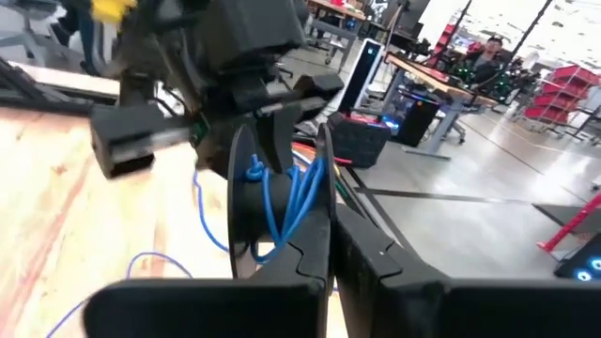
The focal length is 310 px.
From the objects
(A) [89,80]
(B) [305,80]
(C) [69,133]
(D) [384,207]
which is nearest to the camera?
(B) [305,80]

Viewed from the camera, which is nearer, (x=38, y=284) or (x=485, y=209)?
(x=38, y=284)

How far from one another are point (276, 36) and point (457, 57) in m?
3.581

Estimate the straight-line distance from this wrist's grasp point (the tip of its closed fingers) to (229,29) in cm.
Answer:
12.0

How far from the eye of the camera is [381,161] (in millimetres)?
2761

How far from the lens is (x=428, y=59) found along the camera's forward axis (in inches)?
132.32

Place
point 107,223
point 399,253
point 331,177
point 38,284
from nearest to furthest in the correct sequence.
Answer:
point 399,253
point 331,177
point 38,284
point 107,223

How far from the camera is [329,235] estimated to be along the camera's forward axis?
80 millimetres

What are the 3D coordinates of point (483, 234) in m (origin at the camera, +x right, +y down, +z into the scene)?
(1.371, 0.510, 2.237)

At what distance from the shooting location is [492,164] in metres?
3.692

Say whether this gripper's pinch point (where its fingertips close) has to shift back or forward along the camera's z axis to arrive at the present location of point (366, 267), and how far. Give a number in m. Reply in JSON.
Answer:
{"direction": "back", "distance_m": 0.044}

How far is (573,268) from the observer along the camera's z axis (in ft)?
6.597

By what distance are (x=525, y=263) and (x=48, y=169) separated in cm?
263.9

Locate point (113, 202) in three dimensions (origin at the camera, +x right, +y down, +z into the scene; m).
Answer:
(-0.239, 0.047, 0.385)

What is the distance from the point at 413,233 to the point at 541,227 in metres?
1.539

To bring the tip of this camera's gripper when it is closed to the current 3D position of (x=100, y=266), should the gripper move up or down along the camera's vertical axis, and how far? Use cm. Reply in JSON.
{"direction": "down", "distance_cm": 8.5}

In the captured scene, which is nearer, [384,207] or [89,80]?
[89,80]

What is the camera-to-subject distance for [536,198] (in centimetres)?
319.5

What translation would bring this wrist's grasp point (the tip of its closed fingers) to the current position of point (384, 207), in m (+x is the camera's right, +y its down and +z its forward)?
(0.585, 0.275, 2.004)

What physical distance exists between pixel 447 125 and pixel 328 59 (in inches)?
97.98

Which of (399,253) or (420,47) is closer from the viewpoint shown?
(399,253)

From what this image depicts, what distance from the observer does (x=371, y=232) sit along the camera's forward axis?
0.080m

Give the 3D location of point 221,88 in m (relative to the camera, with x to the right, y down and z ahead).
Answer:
(-0.051, -0.051, 0.198)

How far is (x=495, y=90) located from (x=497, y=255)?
1.795 meters

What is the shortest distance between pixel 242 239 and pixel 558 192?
4.641m

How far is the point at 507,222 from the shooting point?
8.336 feet

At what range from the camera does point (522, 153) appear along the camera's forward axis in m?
4.394
